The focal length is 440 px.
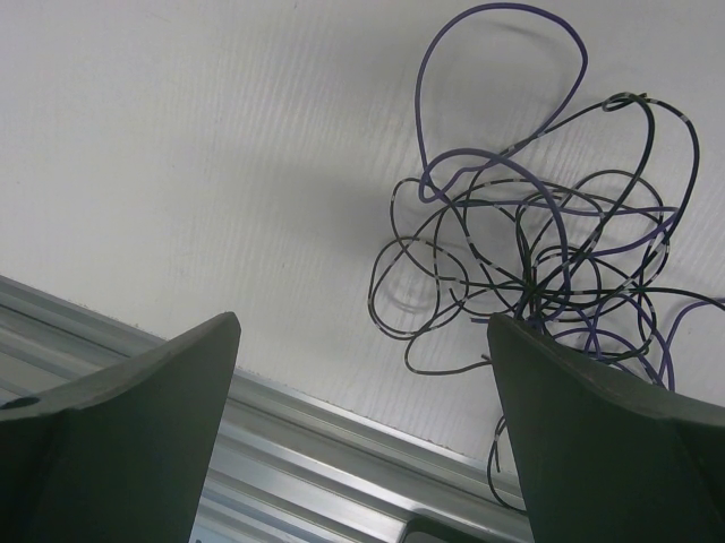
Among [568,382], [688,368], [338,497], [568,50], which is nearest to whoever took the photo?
[568,382]

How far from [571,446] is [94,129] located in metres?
0.270

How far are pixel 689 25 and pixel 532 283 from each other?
0.120 metres

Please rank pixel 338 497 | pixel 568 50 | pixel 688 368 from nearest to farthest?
pixel 568 50 < pixel 688 368 < pixel 338 497

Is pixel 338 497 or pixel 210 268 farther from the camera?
pixel 338 497

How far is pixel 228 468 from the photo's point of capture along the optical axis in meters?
0.281

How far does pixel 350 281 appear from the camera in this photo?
0.232 m

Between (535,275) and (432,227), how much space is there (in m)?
0.054

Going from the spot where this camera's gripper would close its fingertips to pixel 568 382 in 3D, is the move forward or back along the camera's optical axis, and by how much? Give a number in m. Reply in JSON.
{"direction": "back", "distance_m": 0.058}

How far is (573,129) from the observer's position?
193mm

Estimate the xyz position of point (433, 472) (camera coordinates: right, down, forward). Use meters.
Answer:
(0.038, 0.121, 0.257)

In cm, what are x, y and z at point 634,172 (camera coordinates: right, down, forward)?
(11.6, -4.2, 19.2)

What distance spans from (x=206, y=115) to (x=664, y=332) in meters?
0.248

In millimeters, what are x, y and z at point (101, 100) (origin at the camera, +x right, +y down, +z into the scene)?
(-145, -91, 236)

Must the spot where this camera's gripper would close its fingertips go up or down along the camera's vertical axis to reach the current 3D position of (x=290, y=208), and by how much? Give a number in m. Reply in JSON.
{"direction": "up", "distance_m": 0.049}

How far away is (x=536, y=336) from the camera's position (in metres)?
0.118

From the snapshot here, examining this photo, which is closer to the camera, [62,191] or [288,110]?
[288,110]

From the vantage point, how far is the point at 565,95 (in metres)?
0.191

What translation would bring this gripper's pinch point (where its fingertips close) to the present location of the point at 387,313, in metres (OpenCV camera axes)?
(0.011, 0.006, 0.083)

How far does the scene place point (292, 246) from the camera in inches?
9.18

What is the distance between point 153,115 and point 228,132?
0.044m

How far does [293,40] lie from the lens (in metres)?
0.208

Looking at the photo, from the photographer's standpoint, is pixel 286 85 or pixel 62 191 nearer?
pixel 286 85

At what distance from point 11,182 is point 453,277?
0.874 feet

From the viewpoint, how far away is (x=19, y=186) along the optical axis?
0.851 ft

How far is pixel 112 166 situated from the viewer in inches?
9.60

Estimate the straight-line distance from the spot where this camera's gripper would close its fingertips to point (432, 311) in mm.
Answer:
85
